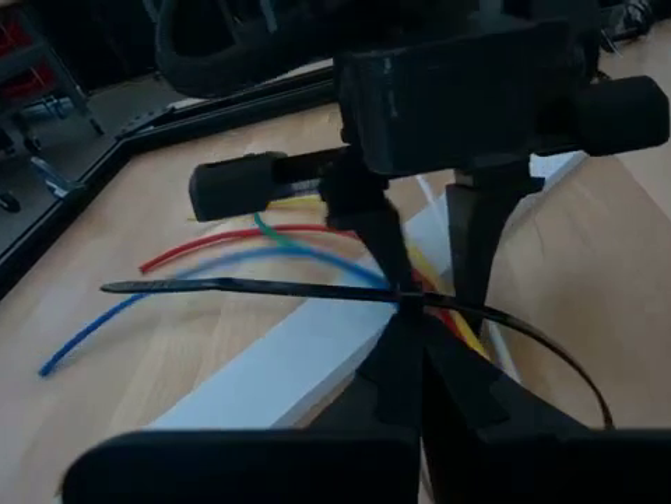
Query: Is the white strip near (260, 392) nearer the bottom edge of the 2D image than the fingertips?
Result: yes
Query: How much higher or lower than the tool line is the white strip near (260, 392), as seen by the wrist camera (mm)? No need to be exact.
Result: down by 76 millimetres
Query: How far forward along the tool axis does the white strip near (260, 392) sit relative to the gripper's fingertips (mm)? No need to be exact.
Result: 79 millimetres
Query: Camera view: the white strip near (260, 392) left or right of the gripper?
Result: left
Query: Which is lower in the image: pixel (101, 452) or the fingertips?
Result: pixel (101, 452)
